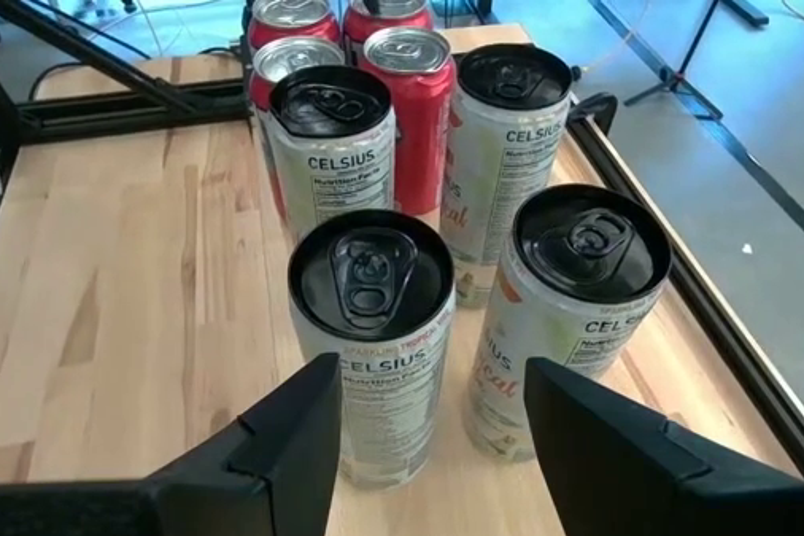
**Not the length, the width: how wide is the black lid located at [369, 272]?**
5.3 centimetres

